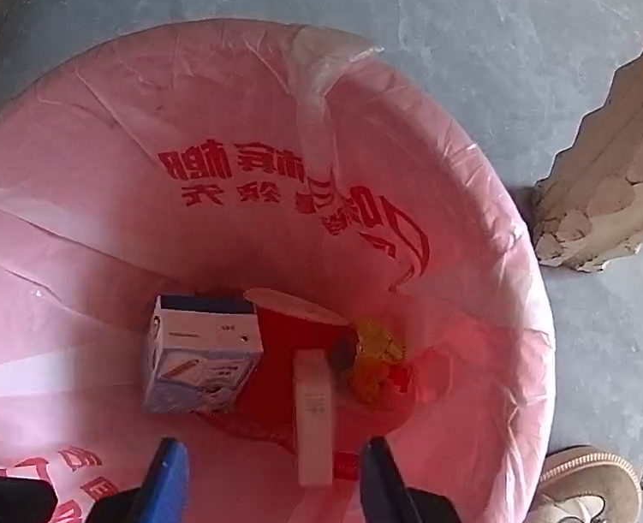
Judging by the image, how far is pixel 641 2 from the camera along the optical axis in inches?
17.93

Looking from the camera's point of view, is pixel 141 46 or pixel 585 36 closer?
pixel 141 46

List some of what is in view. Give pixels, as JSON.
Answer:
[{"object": "carton", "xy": [200, 368]}, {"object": "packet", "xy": [313, 418]}]

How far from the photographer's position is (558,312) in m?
0.406

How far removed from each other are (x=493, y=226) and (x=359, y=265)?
165 millimetres

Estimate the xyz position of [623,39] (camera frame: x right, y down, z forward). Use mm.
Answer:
(317, -237, 448)

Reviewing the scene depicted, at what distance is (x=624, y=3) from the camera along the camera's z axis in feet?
1.498

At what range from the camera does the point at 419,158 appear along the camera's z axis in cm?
17.2

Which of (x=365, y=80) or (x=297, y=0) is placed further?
(x=297, y=0)

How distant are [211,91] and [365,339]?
18.7 centimetres

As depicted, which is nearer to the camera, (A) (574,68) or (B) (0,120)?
(B) (0,120)

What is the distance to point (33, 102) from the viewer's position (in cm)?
18.6

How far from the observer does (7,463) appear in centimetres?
20.5

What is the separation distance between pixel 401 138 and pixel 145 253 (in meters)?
0.199

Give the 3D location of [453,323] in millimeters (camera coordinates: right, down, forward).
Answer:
(51, 23, 199)

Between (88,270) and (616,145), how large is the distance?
0.971 feet

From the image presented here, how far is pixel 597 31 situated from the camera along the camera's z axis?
45.3cm

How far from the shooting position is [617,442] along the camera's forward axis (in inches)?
14.80
